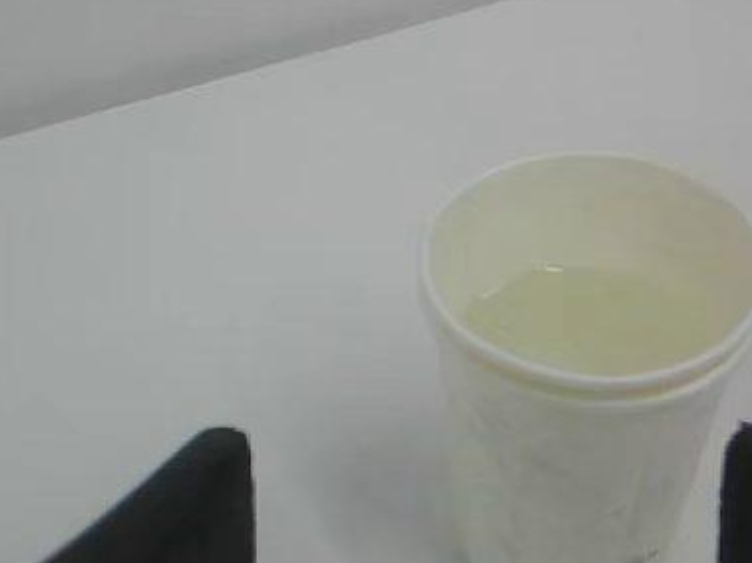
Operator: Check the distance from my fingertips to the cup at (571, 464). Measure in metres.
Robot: 0.071 m
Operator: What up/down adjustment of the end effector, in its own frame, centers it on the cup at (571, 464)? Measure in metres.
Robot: down 0.035 m
